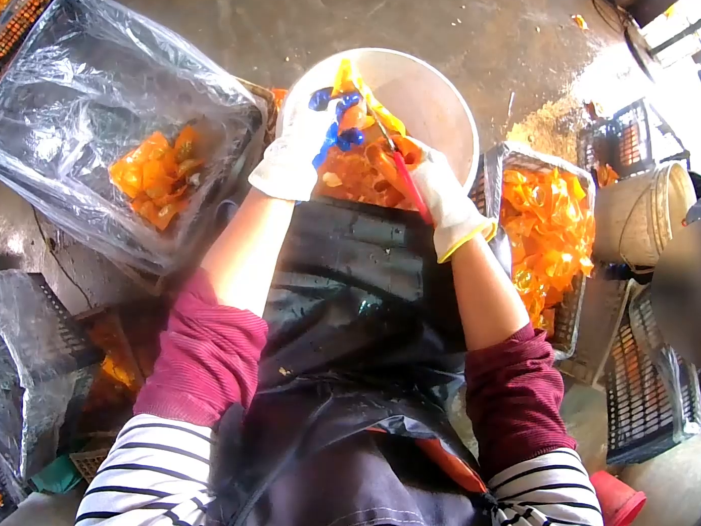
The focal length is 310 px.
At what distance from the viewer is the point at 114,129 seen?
0.43 meters

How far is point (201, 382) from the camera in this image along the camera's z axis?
0.676 ft

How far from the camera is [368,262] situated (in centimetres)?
35.7

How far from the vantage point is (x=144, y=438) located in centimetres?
15.5

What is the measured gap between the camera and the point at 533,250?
23.20 inches

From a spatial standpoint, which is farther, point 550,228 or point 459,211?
point 550,228

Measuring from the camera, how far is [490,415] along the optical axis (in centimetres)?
25.9

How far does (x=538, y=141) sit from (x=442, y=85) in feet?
1.75

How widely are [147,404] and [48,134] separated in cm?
50.0

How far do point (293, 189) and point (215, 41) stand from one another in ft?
2.74

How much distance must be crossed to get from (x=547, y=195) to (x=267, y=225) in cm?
57.1

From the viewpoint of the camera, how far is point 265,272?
1.022ft

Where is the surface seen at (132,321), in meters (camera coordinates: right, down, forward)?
(-0.540, 0.159, 0.632)

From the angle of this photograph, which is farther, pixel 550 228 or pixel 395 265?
pixel 550 228

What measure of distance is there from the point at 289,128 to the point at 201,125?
401 millimetres

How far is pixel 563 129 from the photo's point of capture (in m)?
0.80

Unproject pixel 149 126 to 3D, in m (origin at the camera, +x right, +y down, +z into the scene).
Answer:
(-0.405, -0.274, 0.491)

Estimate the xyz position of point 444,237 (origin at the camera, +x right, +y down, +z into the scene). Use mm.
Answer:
(106, -28, 338)

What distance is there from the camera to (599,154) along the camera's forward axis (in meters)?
0.82

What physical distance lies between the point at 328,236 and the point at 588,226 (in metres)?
0.62
